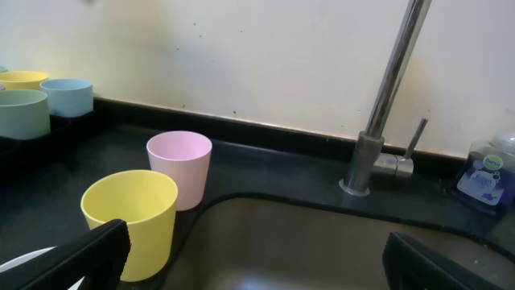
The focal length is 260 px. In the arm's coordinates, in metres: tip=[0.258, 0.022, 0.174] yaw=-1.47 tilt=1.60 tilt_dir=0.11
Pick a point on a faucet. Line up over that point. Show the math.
Faucet: at (371, 161)
Where the gripper would land: below the picture
Error right in the picture ≈ 0.173 m
Error up in the picture ≈ 0.268 m
Picture right, in the arm's axes = (cos(yaw), sin(yaw)) = (cos(-1.47), sin(-1.47)) = (0.101, -0.995)
Picture up, in the arm's axes = (-sin(yaw), cos(yaw)) = (0.995, 0.101)
Move = error right × picture right + error up × picture up = 0.173 × (0.101, -0.995) + 0.268 × (0.995, 0.101) = (0.284, -0.145) m
New position = tip + move = (0.258, 0.022) + (0.284, -0.145) = (0.542, -0.123) m
Length of the move = √(0.284² + (-0.145)²) = 0.319 m
Lined up to begin with (within 0.02 m)? 0.319 ≥ 0.02, so no
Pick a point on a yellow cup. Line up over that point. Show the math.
Yellow cup: at (133, 196)
Where the gripper would land: below the picture
Error right in the picture ≈ -0.118 m
Error up in the picture ≈ 0.138 m
Picture right, in the arm's axes = (cos(yaw), sin(yaw)) = (cos(-1.47), sin(-1.47)) = (0.101, -0.995)
Picture up, in the arm's axes = (-sin(yaw), cos(yaw)) = (0.995, 0.101)
Move = error right × picture right + error up × picture up = -0.118 × (0.101, -0.995) + 0.138 × (0.995, 0.101) = (0.125, 0.131) m
New position = tip + move = (0.258, 0.022) + (0.125, 0.131) = (0.383, 0.153) m
Length of the move = √(0.125² + 0.131²) = 0.181 m
Lined up to begin with (within 0.02 m)? 0.181 ≥ 0.02, so no
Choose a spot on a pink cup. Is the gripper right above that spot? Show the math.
Pink cup: at (178, 148)
Where the gripper would land: below the picture
Error right in the picture ≈ -0.098 m
Error up in the picture ≈ 0.229 m
Picture right, in the arm's axes = (cos(yaw), sin(yaw)) = (cos(-1.47), sin(-1.47)) = (0.101, -0.995)
Picture up, in the arm's axes = (-sin(yaw), cos(yaw)) = (0.995, 0.101)
Move = error right × picture right + error up × picture up = -0.098 × (0.101, -0.995) + 0.229 × (0.995, 0.101) = (0.218, 0.121) m
New position = tip + move = (0.258, 0.022) + (0.218, 0.121) = (0.476, 0.143) m
Length of the move = √(0.218² + 0.121²) = 0.249 m
Lined up (within 0.02 m)? 0.249 ≥ 0.02, so no
